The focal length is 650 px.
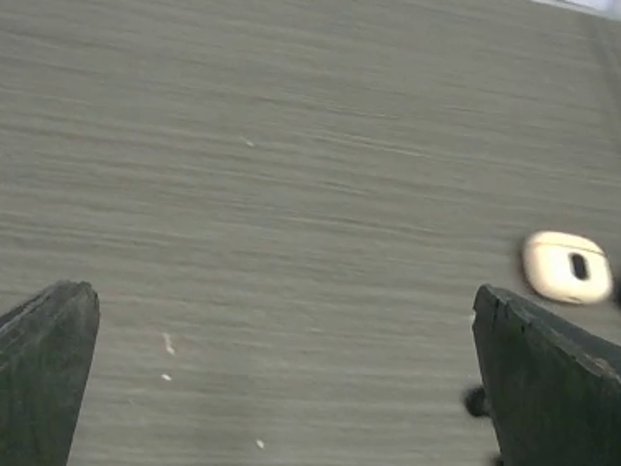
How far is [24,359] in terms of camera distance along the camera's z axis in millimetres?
110

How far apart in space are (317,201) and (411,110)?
4.72 inches

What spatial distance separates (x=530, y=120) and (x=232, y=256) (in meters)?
0.273

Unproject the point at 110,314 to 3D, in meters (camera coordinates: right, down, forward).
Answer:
(-0.101, 0.041, 0.327)

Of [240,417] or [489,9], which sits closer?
[240,417]

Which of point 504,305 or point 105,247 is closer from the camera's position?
point 504,305

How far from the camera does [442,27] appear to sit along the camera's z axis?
53.9cm

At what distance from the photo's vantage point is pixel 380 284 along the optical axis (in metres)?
0.381

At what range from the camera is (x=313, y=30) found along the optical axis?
493 millimetres

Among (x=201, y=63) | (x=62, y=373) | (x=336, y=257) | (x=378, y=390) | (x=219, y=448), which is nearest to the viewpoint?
(x=62, y=373)

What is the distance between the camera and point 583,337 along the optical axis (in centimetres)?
10.9

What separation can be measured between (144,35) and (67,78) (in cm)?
6.7

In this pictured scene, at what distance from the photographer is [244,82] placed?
0.443 metres

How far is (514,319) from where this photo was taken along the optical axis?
4.90 inches

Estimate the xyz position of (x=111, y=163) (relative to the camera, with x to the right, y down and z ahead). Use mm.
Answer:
(-116, -41, 377)

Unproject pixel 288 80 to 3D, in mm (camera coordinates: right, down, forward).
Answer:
(-15, -107, 455)

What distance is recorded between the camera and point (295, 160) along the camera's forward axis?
416mm

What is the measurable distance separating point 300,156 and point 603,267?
202 mm

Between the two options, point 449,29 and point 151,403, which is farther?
point 449,29

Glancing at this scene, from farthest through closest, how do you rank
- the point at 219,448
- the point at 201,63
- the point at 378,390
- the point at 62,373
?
the point at 201,63, the point at 378,390, the point at 219,448, the point at 62,373

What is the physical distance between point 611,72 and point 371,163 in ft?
0.920

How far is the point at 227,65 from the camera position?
44.7 cm

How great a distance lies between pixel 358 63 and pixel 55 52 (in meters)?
0.213
